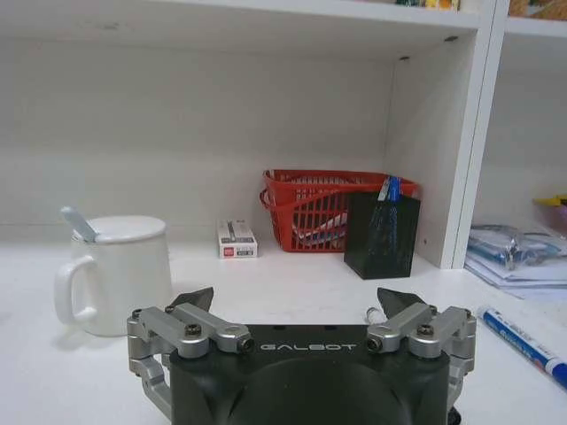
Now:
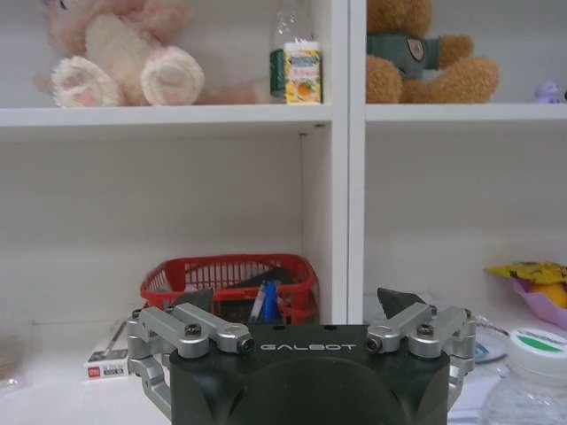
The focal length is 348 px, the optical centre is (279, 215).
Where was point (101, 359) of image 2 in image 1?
[232, 241]
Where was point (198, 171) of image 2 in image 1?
[299, 88]
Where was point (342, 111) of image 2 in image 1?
[487, 20]
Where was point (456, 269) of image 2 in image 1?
[510, 198]
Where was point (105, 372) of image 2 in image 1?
[238, 252]
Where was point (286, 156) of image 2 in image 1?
[379, 80]
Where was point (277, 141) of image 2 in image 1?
[373, 65]
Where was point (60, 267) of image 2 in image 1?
[163, 172]
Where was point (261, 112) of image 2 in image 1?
[421, 14]
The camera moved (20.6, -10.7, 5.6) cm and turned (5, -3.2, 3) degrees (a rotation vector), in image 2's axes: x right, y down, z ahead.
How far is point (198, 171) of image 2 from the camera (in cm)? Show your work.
Match in image 1: (299, 88)
Lens distortion: small
Corrected for the turn = (299, 88) rotated by (-5, 3.2, -3) degrees = (312, 120)
Parallax in x = 312 − 198 = 114 px
Pixels from centre = 312 − 279 = 33 px
Depth = (focal length × move right − pixels from centre × move ahead) ÷ parallax = (348 × 20.6 − 33 × 5.6) ÷ 114 = (7168.8 − 184.8) ÷ 114 = 6984 ÷ 114 = 61.3 cm
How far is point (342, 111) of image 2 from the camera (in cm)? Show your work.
Match in image 1: (487, 20)
Lens distortion: small
Corrected for the turn = (487, 20) rotated by (-5, 3.2, -3) degrees = (494, 42)
Parallax in x = 494 − 342 = 152 px
Pixels from centre = 494 − 279 = 215 px
Depth = (focal length × move right − pixels from centre × move ahead) ÷ parallax = (348 × 20.6 − 215 × 5.6) ÷ 152 = (7168.8 − 1204) ÷ 152 = 5964.8 ÷ 152 = 39.2 cm
